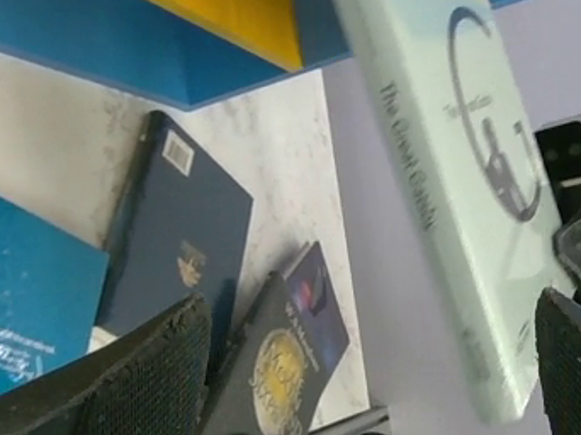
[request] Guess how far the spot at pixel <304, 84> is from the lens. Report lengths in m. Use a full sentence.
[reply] From where the picture was taken, the spot at pixel <304, 84> is about 0.943 meters away.
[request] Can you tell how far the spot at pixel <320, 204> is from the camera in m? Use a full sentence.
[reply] From the viewpoint of this photo, the spot at pixel <320, 204> is 0.903 meters away.
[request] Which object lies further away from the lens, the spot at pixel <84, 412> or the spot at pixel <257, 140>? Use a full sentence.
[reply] Looking at the spot at pixel <84, 412> and the spot at pixel <257, 140>, the one further back is the spot at pixel <257, 140>.
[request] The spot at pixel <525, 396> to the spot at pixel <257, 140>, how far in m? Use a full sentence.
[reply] The direct distance between the spot at pixel <525, 396> and the spot at pixel <257, 140> works out to 0.590 meters.
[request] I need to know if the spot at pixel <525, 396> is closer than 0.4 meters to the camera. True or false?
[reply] true
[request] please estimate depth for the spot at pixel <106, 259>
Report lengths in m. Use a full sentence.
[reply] Seen from the camera, the spot at pixel <106, 259> lies at a depth of 0.528 meters.
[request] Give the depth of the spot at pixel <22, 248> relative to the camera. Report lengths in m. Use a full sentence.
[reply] From the viewpoint of this photo, the spot at pixel <22, 248> is 0.467 meters away.
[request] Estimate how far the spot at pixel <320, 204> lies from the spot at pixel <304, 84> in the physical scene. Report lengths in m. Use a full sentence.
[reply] Measured in 3D, the distance from the spot at pixel <304, 84> to the spot at pixel <320, 204> is 0.176 meters.
